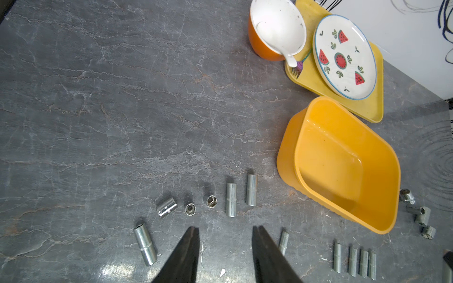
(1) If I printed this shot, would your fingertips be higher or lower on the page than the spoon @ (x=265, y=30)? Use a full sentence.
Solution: The fingertips are lower in the shot.
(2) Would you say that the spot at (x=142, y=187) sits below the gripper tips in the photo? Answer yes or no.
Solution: No.
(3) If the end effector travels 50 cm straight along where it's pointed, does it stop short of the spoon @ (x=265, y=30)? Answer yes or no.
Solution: No.
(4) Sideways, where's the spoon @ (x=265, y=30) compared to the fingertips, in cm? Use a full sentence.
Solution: To line the gripper up with the spoon @ (x=265, y=30), it needs to move 8.1 cm right.
